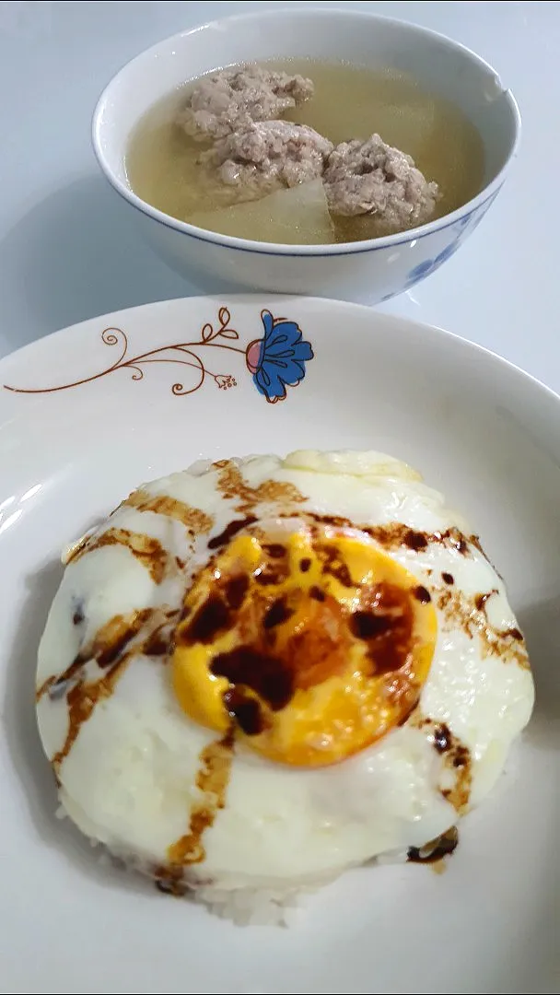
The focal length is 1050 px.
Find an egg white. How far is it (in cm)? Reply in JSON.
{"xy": [263, 794], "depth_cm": 23.2}
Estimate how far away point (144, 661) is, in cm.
24.2
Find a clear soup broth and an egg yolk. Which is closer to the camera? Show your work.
Clear soup broth: pixel (332, 119), depth ≈ 35.6 cm
Egg yolk: pixel (303, 645), depth ≈ 23.3 cm
Compare the depths: 23.3 < 35.6
Closer: egg yolk
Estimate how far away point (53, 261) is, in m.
0.356
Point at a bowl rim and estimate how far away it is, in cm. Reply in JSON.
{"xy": [307, 249], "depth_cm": 29.1}
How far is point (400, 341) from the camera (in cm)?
31.4
